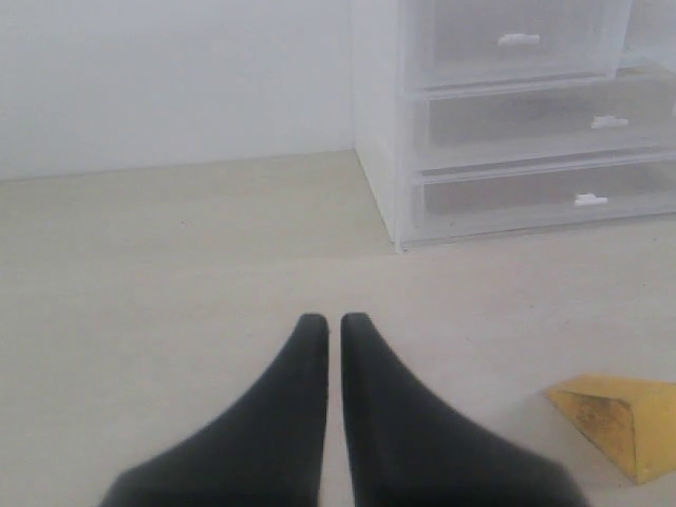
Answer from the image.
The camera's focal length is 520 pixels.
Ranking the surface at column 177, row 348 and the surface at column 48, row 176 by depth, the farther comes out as the surface at column 48, row 176.
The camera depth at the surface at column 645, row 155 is four hundred sixty-five millimetres.
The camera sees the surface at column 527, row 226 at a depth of four hundred ninety-seven millimetres.
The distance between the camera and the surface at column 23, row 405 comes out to three hundred fifty-four millimetres.
